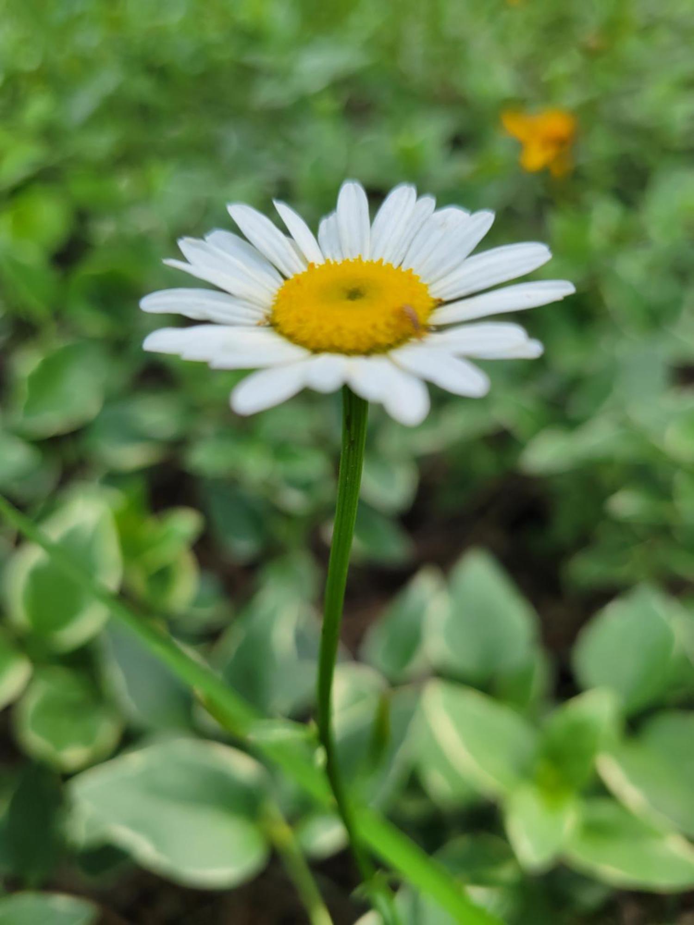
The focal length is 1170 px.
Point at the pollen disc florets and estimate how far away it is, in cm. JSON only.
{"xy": [351, 307], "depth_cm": 13.9}
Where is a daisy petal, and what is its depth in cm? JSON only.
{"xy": [226, 345], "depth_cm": 12.9}
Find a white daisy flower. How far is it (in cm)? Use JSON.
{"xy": [354, 302], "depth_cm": 14.0}
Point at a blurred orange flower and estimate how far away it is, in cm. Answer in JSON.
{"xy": [543, 138], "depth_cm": 35.8}
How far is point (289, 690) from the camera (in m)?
0.253
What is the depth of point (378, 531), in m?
0.319
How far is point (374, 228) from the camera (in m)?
0.163
